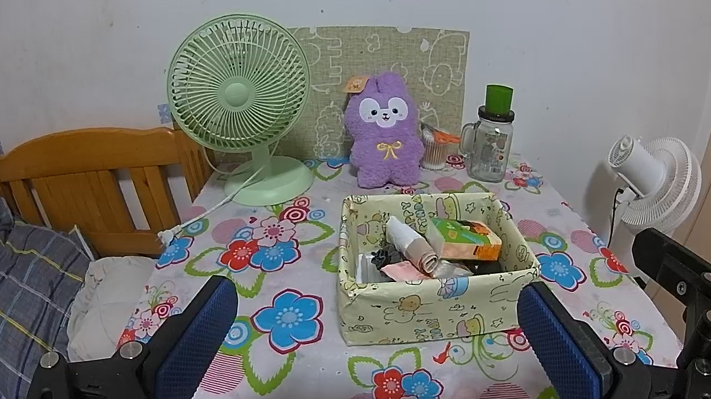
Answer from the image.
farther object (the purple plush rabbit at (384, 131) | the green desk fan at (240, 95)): purple plush rabbit
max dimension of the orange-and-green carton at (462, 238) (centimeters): 8
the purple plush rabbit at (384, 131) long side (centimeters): 22
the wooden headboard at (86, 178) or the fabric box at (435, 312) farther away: wooden headboard
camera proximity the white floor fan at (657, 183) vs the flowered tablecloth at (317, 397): flowered tablecloth
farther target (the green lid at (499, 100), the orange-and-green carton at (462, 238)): green lid
